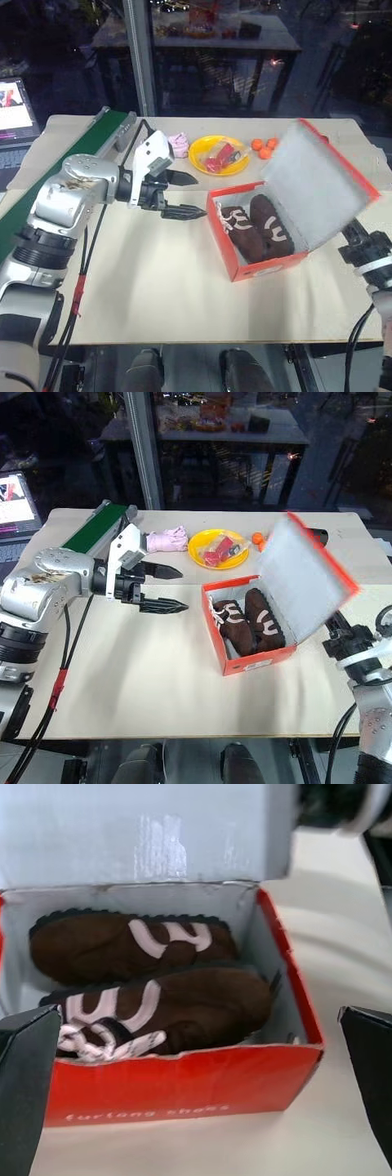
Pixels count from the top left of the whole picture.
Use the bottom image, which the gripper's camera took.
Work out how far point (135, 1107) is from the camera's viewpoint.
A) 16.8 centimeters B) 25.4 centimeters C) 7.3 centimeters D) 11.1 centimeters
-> B
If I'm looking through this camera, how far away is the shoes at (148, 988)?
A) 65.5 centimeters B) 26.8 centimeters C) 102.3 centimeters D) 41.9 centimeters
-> B
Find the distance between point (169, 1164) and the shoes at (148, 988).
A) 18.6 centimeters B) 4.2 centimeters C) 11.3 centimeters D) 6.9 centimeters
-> C
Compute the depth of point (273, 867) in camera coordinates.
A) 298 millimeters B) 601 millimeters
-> A
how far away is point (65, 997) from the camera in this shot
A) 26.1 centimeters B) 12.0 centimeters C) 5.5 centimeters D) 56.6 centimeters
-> A
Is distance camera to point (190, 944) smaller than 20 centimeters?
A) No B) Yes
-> A
